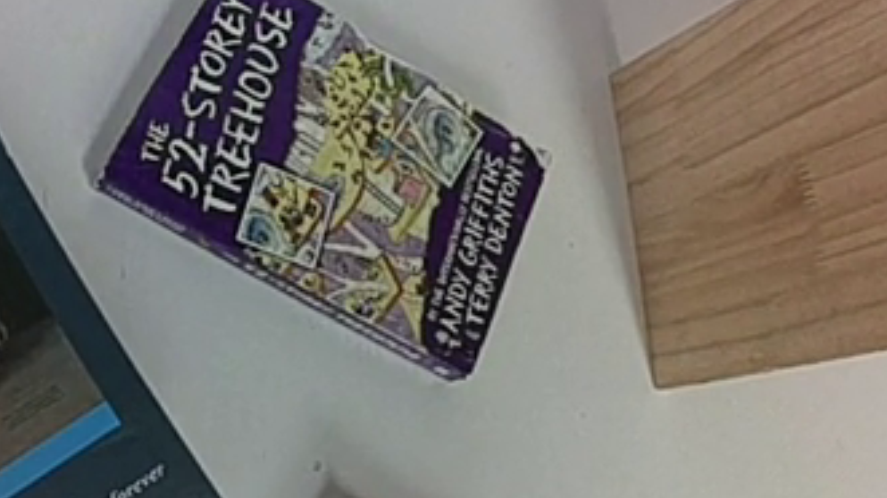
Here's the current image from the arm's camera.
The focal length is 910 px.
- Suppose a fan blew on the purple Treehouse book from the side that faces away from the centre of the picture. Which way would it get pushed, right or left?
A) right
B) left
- A
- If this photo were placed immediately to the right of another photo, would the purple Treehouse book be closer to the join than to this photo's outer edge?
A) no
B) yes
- B
